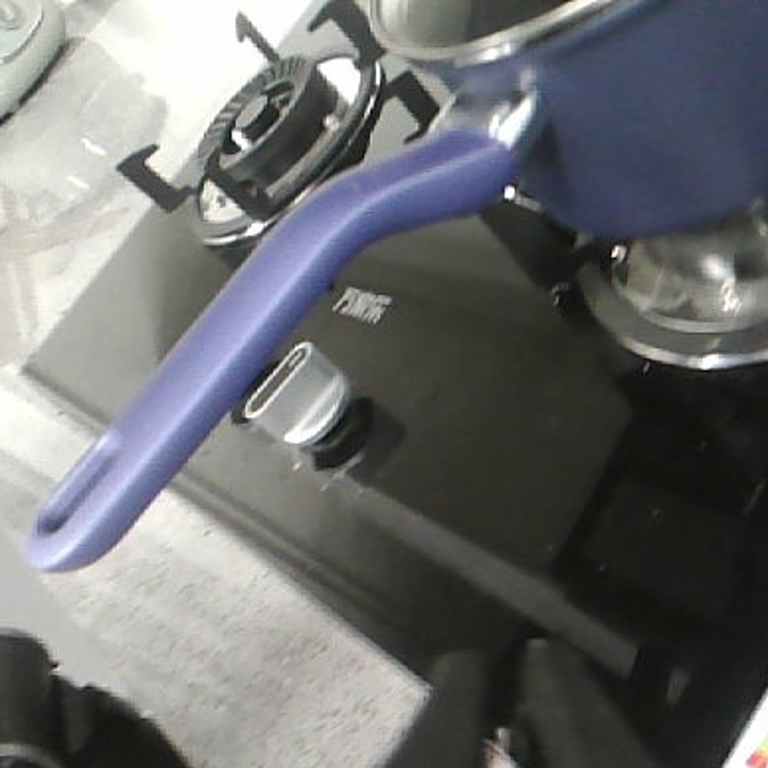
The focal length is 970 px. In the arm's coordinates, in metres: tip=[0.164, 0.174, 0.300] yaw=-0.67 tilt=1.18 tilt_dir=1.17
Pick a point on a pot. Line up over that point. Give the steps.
Pot: pixel (723, 101)
Spot straight below the gripper: (517, 717)
Offset right in the image ~ 0.040 m
Offset up in the image ~ 0.195 m
Image right, in the arm's axes = (cos(yaw), sin(yaw)) = (cos(-0.67), sin(-0.67)) = (0.784, -0.621)
Image up, in the arm's axes = (-sin(yaw), cos(yaw)) = (0.621, 0.784)
Move = offset right * image right + offset up * image up = 0.040 * (0.784, -0.621) + 0.195 * (0.621, 0.784) = (0.152, 0.128) m
New position = tip + move = (0.164, 0.174) + (0.152, 0.128) = (0.316, 0.302) m
Length of the move = sqrt(0.152**2 + 0.128**2) = 0.199 m
Lined up to begin with (within 0.02 m)? 0.199 >= 0.02, so no
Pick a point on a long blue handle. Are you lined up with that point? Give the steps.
Long blue handle: pixel (270, 319)
Spot straight below the gripper: (517, 717)
Offset right in the image ~ -0.084 m
Offset up in the image ~ 0.149 m
Image right, in the arm's axes = (cos(yaw), sin(yaw)) = (cos(-0.67), sin(-0.67)) = (0.784, -0.621)
Image up, in the arm's axes = (-sin(yaw), cos(yaw)) = (0.621, 0.784)
Move = offset right * image right + offset up * image up = -0.084 * (0.784, -0.621) + 0.149 * (0.621, 0.784) = (0.027, 0.169) m
New position = tip + move = (0.164, 0.174) + (0.027, 0.169) = (0.191, 0.343) m
Length of the move = sqrt(0.027**2 + 0.169**2) = 0.171 m
Lined up (within 0.02 m)? 0.171 >= 0.02, so no
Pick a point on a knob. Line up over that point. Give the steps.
Knob: pixel (297, 396)
Spot straight below the gripper: (517, 717)
Offset right in the image ~ -0.193 m
Offset up in the image ~ 0.274 m
Image right, in the arm's axes = (cos(yaw), sin(yaw)) = (cos(-0.67), sin(-0.67)) = (0.784, -0.621)
Image up, in the arm's axes = (-sin(yaw), cos(yaw)) = (0.621, 0.784)
Move = offset right * image right + offset up * image up = -0.193 * (0.784, -0.621) + 0.274 * (0.621, 0.784) = (0.019, 0.335) m
New position = tip + move = (0.164, 0.174) + (0.019, 0.335) = (0.183, 0.509) m
Length of the move = sqrt(0.019**2 + 0.335**2) = 0.336 m
Lined up to begin with (within 0.02 m)? 0.336 >= 0.02, so no
